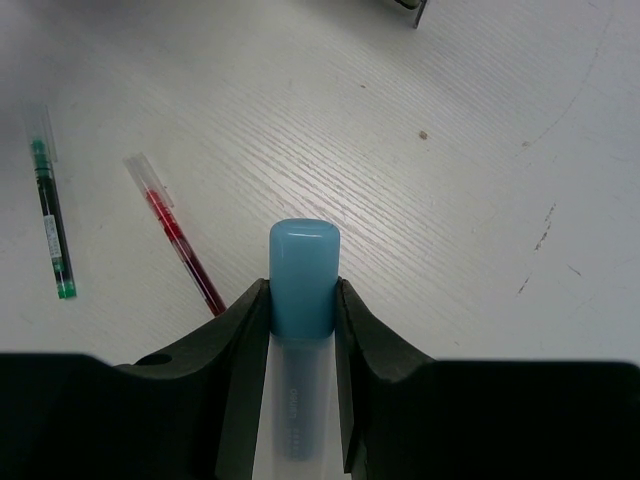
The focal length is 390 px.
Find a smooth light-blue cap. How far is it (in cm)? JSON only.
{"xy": [303, 244], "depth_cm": 13.0}
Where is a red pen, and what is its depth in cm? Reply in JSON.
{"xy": [143, 174], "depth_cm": 27.8}
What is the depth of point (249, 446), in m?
0.100
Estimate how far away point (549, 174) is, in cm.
27.8
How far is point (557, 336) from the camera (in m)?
0.273
